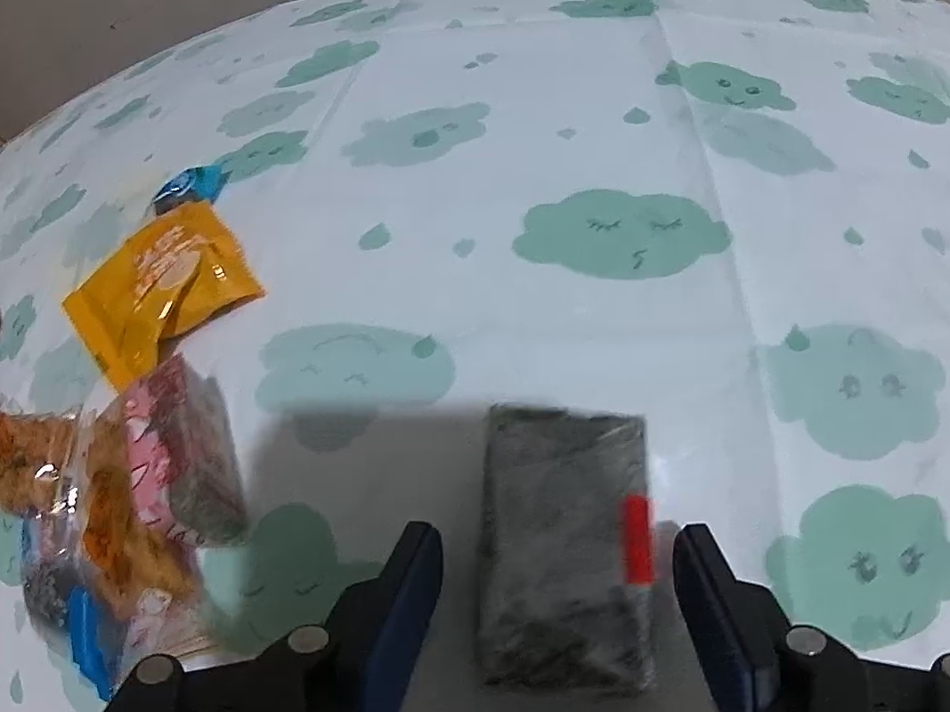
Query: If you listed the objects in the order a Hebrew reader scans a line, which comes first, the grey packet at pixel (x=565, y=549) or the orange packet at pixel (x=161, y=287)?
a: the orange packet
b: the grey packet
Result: b
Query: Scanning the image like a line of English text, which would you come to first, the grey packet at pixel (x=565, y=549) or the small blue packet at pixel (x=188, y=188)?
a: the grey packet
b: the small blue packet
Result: b
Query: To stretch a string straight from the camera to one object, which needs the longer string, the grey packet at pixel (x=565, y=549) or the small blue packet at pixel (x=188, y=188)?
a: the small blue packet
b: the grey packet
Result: a
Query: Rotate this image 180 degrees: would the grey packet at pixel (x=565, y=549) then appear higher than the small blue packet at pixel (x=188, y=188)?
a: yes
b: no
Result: a
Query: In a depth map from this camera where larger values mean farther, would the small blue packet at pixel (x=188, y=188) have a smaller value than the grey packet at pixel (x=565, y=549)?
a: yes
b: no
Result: b
